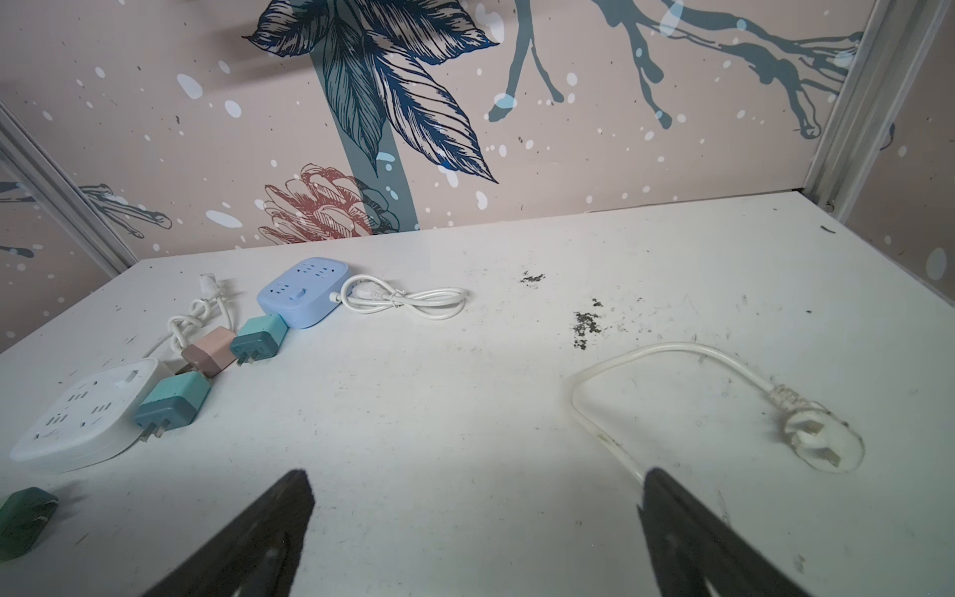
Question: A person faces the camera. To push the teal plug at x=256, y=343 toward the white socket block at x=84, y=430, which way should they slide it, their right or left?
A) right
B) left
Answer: A

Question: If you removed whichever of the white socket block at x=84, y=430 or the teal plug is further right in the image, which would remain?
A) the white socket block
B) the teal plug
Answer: A

